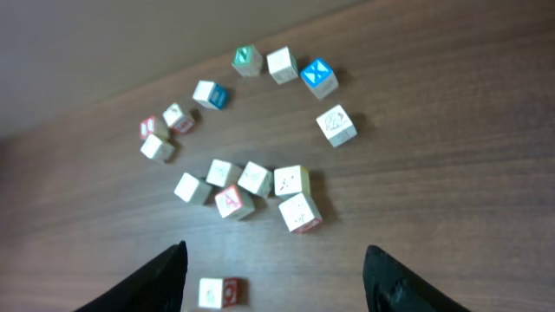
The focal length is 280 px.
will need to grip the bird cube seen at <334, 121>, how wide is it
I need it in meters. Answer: 0.030 m
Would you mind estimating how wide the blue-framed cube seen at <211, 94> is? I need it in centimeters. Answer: 4.7 cm
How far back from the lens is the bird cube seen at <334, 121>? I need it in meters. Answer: 0.301 m
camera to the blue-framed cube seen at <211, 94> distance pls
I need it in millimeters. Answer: 400 mm
